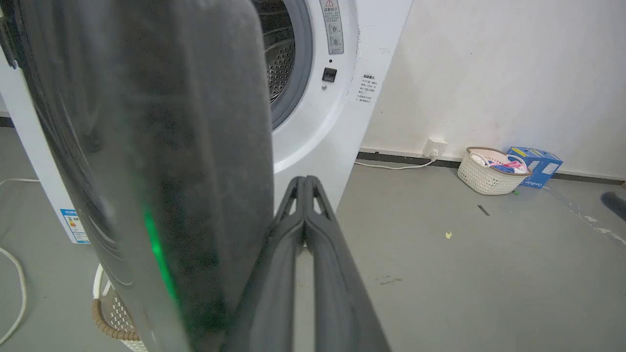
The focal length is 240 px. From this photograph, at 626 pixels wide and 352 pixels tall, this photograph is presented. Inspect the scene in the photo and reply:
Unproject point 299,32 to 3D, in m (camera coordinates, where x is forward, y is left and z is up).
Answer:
(0.365, 0.019, 0.212)

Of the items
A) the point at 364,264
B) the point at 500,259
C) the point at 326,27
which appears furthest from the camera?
the point at 500,259

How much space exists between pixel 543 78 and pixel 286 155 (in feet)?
4.335

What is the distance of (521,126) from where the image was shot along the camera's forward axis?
3.938 feet

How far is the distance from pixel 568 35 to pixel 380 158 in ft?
3.144

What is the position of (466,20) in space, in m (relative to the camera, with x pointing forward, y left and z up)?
(0.883, -0.595, 0.575)

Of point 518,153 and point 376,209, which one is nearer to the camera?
point 376,209

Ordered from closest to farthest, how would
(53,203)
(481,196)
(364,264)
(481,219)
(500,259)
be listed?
(53,203)
(364,264)
(500,259)
(481,219)
(481,196)

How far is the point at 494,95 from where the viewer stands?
108.3 centimetres

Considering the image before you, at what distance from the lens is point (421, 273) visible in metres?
0.708

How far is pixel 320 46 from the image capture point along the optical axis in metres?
0.385

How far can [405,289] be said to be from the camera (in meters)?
0.653

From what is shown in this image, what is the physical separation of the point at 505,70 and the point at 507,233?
2.319 feet

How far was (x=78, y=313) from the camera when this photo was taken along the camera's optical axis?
0.444 meters

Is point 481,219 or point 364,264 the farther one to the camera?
point 481,219

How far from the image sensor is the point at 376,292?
2.052ft

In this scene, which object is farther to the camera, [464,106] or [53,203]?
[464,106]

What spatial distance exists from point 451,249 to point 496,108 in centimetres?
77.5

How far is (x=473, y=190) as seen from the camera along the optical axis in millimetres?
1166

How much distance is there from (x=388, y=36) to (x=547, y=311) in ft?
3.000

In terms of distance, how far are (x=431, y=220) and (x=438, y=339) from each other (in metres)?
0.449

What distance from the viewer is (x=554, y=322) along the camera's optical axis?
2.098ft

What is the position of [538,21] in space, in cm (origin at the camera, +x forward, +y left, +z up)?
(90.5, -92.1, 60.4)
